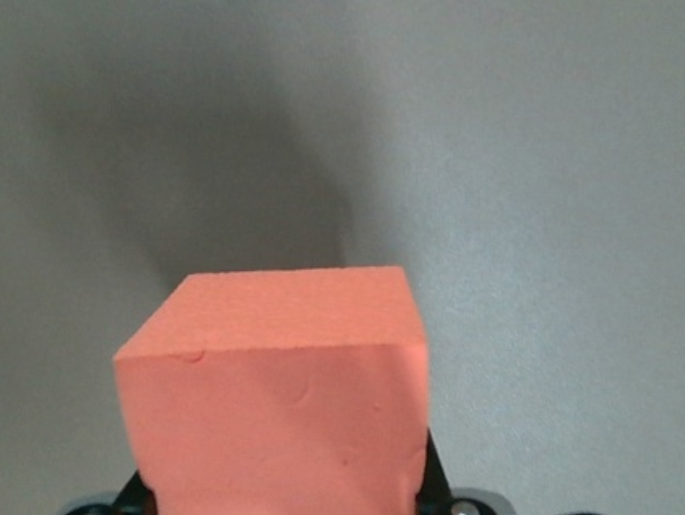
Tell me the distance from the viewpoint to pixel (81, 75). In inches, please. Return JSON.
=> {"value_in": 9}
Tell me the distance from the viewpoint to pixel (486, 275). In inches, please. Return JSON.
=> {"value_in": 10}
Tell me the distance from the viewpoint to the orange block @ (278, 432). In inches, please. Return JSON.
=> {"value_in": 5}
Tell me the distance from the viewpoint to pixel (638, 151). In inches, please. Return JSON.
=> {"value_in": 9}
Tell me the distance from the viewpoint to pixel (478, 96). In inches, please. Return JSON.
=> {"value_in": 9}
